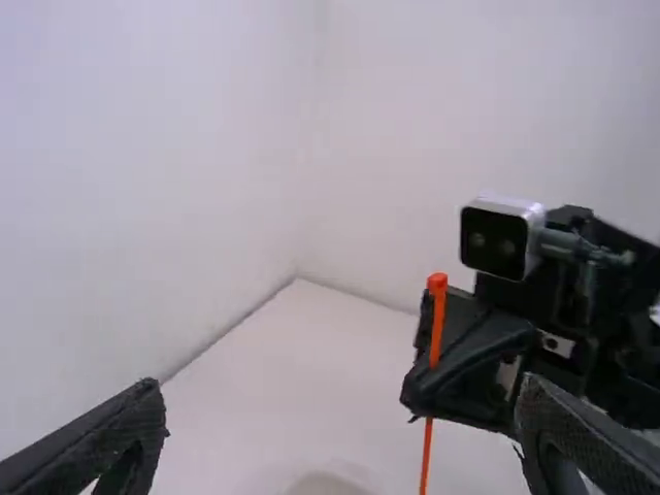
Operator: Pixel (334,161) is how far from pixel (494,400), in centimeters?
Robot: Somewhere around 81.9 cm.
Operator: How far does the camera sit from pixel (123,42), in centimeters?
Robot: 44.6 cm, roughly.
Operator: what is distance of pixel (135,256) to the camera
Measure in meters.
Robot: Its depth is about 0.553 m.
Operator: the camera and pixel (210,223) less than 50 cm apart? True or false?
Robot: false
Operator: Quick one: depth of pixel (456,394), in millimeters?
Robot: Around 212 mm.
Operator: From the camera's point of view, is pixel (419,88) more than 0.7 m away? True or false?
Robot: true
